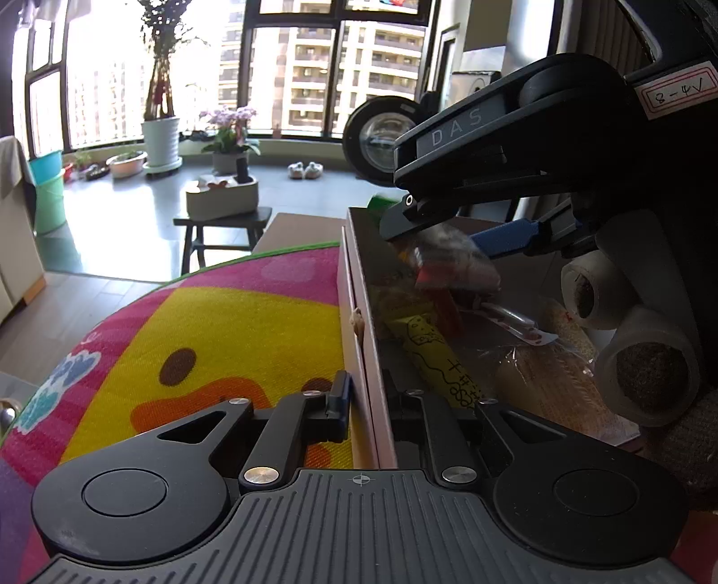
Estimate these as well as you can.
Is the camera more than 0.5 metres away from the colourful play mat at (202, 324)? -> No.
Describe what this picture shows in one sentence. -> A gripper holds the edge of an open box of packaged items beside a colourful cloth with a cartoon face, while another gripper reaches over the box in a bright room with plants by the windows.
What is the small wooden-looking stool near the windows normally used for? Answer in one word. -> Sitting
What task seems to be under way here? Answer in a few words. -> Handling a box of packaged items
